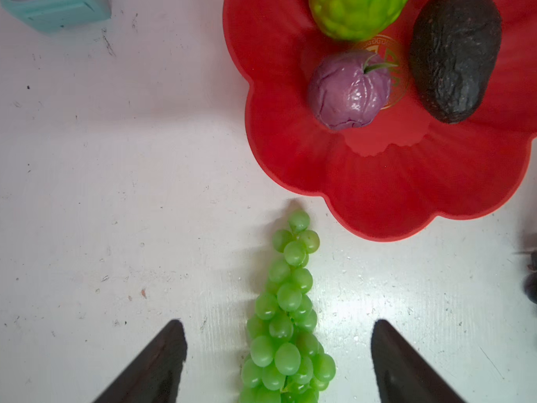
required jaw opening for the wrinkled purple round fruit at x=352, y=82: 52 millimetres
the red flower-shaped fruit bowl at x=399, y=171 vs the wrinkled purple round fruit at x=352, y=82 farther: The red flower-shaped fruit bowl
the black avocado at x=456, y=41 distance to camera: 183 millimetres
